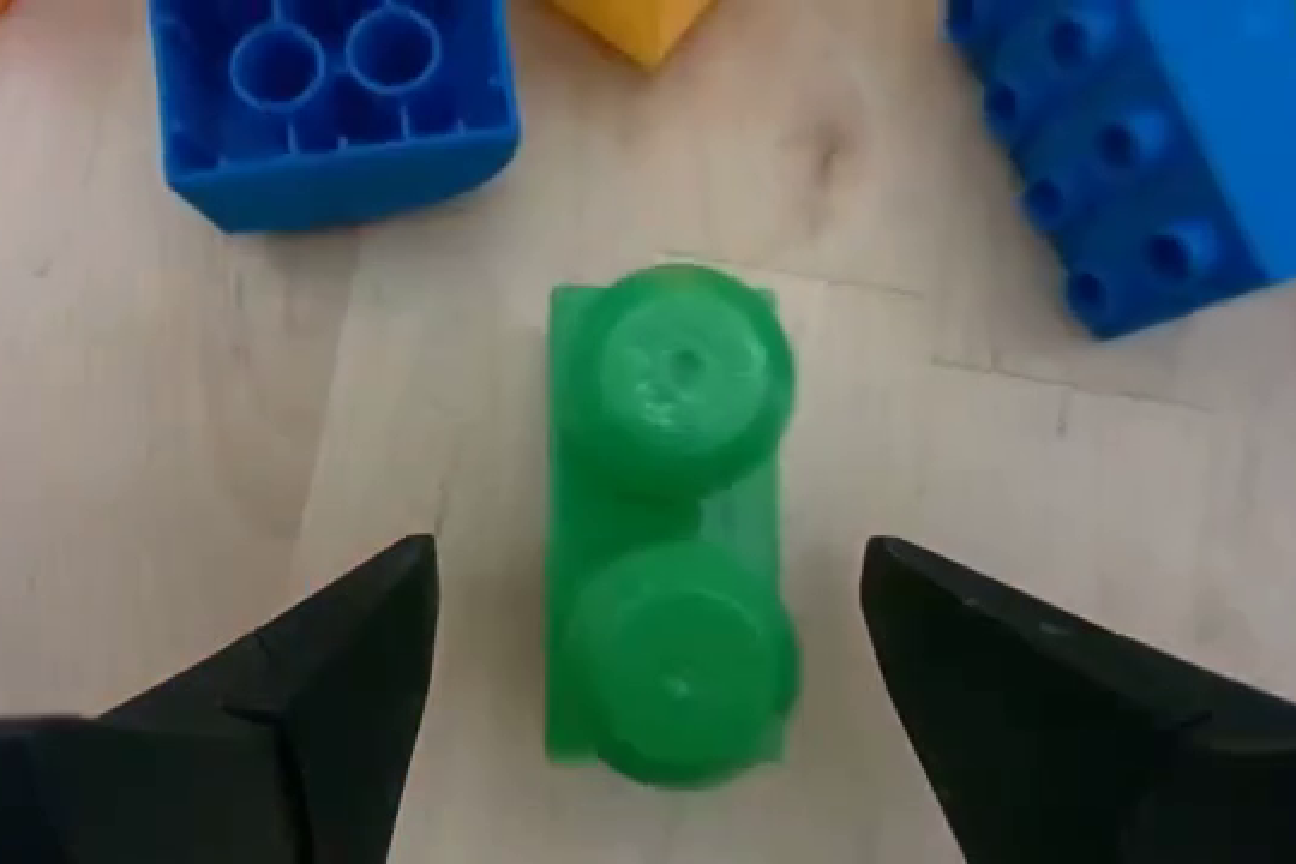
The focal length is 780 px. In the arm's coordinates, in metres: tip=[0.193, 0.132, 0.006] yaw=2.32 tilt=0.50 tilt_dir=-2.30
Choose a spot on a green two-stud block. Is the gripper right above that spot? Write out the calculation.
Green two-stud block: at (668, 558)
Where the gripper would land: (657, 567)
Gap right in the image: about 0.000 m
Gap up in the image: about 0.001 m
Image right, in the arm's axes = (cos(yaw), sin(yaw)) = (cos(2.32), sin(2.32)) = (-0.681, 0.732)
Image up, in the arm's axes = (-sin(yaw), cos(yaw)) = (-0.732, -0.681)
Move = gap right * image right + gap up * image up = 0.000 * (-0.681, 0.732) + 0.001 * (-0.732, -0.681) = (-0.001, -0.001) m
Goal = tip + move = (0.193, 0.132) + (-0.001, -0.001) = (0.192, 0.131) m
Length of the move = sqrt((-0.001)^2 + (-0.001)^2) = 0.001 m
Lined up (within 0.02 m)? 0.001 < 0.02, so yes
